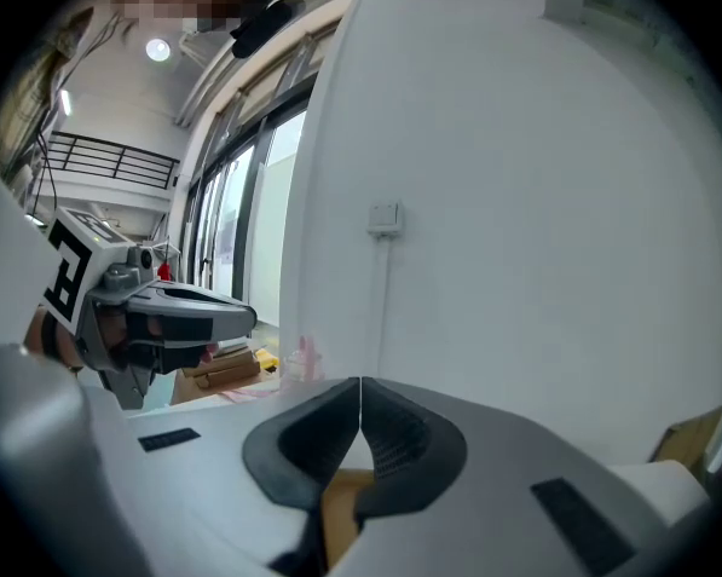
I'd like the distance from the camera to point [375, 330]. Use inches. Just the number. 18.6
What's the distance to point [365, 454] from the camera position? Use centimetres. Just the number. 28.3
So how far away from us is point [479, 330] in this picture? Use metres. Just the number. 0.355
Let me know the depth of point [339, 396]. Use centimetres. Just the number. 8.7
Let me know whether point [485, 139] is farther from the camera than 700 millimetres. No
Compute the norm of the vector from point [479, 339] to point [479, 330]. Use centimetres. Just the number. 1.9
